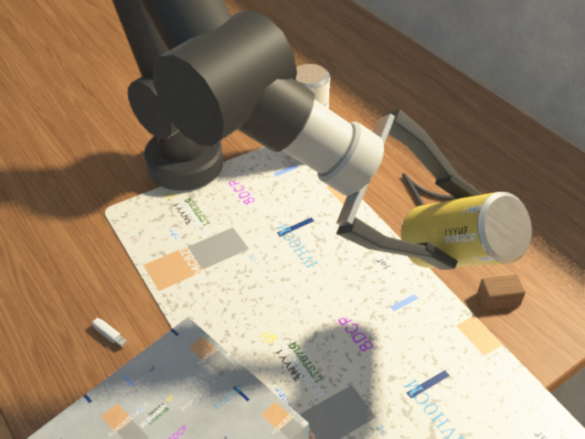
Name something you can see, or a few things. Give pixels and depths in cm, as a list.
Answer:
- block (501, 292): 79.8 cm

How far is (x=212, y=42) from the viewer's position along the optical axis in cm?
54.5

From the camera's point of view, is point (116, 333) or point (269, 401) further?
point (116, 333)

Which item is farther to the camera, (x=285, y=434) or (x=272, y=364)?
(x=272, y=364)

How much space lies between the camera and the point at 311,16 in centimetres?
127.1

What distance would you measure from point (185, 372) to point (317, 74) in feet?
1.418

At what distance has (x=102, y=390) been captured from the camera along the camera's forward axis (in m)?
0.663

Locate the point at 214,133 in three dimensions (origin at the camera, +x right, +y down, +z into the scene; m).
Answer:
(-0.063, -0.069, 0.557)

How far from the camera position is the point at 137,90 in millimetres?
862

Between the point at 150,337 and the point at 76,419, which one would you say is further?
the point at 150,337

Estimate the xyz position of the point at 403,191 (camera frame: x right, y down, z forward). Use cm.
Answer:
(15.2, -3.8, 95.2)

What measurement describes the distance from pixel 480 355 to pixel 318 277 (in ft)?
0.681

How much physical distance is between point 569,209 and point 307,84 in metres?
0.386

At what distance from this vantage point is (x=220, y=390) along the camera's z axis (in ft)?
2.177

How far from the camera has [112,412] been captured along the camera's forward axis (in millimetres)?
648

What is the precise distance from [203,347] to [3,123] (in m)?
0.568

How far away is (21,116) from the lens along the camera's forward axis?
1065 mm

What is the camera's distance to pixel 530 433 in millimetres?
706
